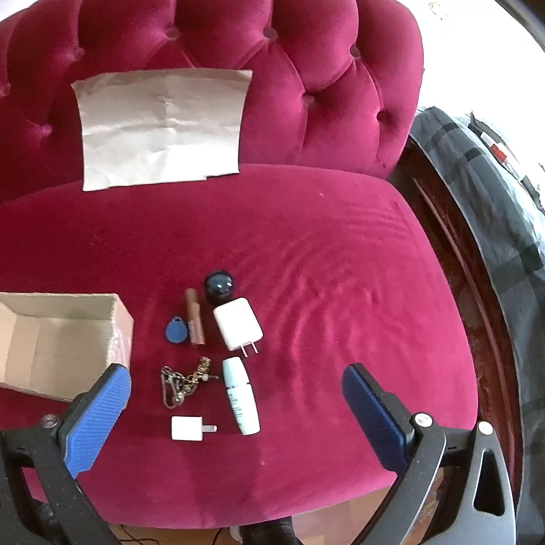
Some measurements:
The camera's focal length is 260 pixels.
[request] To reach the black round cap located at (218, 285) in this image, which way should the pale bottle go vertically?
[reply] Up.
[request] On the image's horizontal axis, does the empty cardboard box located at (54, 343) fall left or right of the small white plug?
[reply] Left.
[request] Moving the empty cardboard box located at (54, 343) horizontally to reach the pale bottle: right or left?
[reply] Right.
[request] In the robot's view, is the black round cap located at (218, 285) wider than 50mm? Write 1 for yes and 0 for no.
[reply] 0
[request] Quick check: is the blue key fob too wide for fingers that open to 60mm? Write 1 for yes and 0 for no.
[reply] 0
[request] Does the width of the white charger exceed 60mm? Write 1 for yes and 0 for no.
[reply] 0
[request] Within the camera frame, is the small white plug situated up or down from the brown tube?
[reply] Down.
